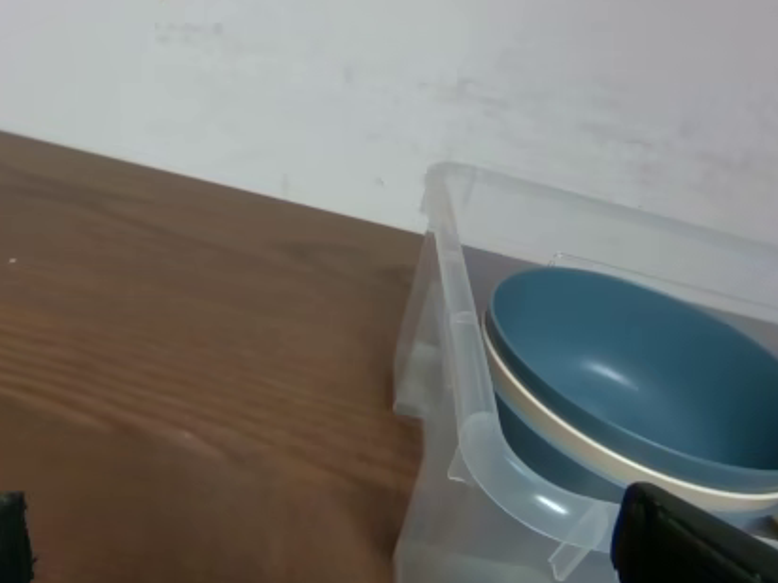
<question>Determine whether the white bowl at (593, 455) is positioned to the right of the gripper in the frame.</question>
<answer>yes</answer>
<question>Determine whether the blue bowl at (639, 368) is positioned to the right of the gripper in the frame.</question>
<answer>yes</answer>
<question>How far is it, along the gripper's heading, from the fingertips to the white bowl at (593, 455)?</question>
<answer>13.5 centimetres</answer>
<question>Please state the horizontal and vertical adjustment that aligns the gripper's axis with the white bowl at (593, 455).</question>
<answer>12.2 centimetres right, 10.1 centimetres down</answer>
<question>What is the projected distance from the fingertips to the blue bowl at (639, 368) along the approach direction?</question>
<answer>24.4 centimetres</answer>
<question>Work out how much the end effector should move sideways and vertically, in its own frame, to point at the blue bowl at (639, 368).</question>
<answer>20.0 centimetres right, 12.6 centimetres down</answer>
